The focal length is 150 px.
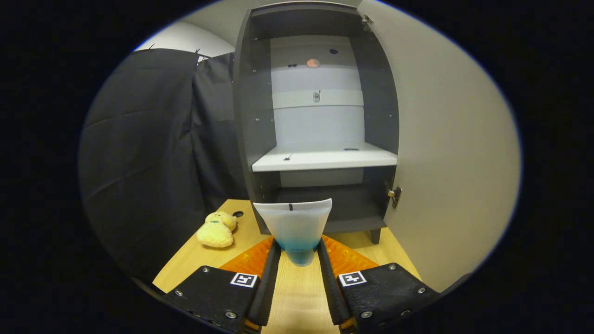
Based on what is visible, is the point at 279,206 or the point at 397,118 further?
the point at 397,118

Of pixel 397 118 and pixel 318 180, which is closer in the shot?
pixel 397 118

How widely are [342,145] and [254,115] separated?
0.28m

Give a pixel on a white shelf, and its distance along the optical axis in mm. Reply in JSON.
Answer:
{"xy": [325, 160], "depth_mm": 317}

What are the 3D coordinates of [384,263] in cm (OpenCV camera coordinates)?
(23.2, 28.7, 30.1)

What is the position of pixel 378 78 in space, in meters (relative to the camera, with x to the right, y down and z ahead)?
(0.219, -0.308, 0.306)

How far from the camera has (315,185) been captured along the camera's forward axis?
22.41 inches

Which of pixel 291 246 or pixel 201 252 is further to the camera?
pixel 201 252

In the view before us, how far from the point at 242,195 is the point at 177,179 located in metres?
0.42

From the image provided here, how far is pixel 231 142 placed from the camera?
79.5 centimetres

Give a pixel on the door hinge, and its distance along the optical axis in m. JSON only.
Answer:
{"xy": [394, 195], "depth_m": 0.296}

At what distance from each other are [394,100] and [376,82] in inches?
4.98

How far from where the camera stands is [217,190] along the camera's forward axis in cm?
85.3

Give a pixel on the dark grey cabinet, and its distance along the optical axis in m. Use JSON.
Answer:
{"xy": [246, 116], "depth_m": 0.286}

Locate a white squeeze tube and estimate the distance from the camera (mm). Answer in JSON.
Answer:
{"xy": [295, 225], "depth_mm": 96}

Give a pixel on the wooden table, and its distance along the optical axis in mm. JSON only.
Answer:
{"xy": [195, 264], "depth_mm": 301}

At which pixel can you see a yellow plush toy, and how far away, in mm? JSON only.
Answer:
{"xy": [216, 229], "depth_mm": 400}

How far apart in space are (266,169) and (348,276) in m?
0.28

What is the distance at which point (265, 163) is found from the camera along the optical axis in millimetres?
330

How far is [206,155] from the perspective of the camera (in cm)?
80.3

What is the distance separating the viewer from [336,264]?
87mm

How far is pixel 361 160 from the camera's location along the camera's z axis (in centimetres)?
29.8

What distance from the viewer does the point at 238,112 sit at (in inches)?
10.26
